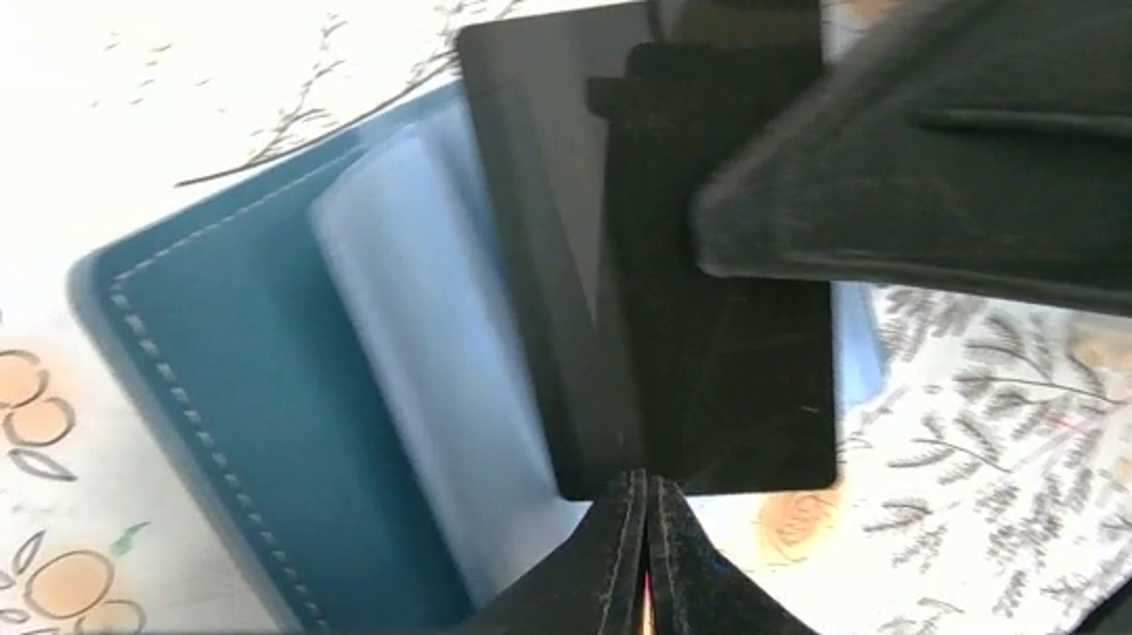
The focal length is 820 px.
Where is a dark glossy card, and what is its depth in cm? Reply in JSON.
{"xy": [692, 378], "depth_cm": 13.8}
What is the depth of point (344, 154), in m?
0.134
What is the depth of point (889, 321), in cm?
21.4
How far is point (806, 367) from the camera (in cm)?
13.6
